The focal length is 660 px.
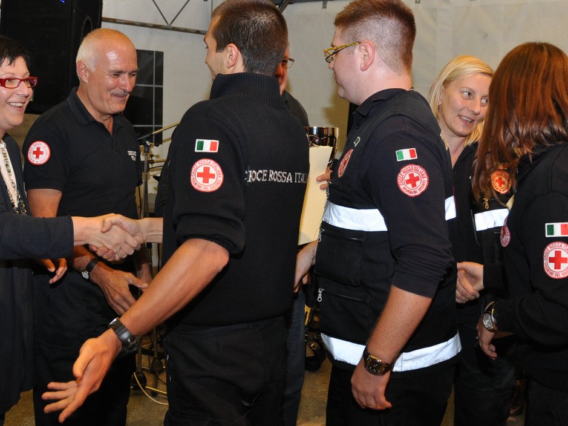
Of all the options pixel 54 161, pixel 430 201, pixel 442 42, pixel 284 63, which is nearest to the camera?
pixel 430 201

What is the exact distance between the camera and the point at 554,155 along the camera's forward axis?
1891 millimetres

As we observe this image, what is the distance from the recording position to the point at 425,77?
6.56 meters

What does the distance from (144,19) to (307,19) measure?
1789 millimetres

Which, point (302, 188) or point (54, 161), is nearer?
point (302, 188)

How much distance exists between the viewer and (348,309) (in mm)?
2061

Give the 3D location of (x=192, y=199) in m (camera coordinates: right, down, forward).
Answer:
(-0.26, -0.04, 1.85)

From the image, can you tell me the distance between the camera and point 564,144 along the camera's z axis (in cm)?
191

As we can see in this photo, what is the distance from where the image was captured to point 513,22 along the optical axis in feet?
19.5

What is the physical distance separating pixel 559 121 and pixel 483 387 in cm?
130

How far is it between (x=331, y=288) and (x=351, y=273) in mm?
118

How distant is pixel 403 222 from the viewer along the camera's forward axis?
184cm

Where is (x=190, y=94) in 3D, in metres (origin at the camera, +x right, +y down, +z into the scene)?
(-1.06, -1.34, 7.42)

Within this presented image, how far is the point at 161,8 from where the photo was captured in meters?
6.94

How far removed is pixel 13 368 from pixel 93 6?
3.45m

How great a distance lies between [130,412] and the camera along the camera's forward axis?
425 centimetres

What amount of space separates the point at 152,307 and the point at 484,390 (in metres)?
1.62

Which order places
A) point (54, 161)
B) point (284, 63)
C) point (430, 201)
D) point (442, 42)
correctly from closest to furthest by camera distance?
point (430, 201) < point (54, 161) < point (284, 63) < point (442, 42)

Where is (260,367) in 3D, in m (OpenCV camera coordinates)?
(-0.07, 0.48, 2.06)

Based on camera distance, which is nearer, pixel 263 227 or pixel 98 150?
pixel 263 227

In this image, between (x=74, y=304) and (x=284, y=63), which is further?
(x=284, y=63)

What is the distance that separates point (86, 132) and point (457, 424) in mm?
2053

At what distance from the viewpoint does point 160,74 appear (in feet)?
23.2
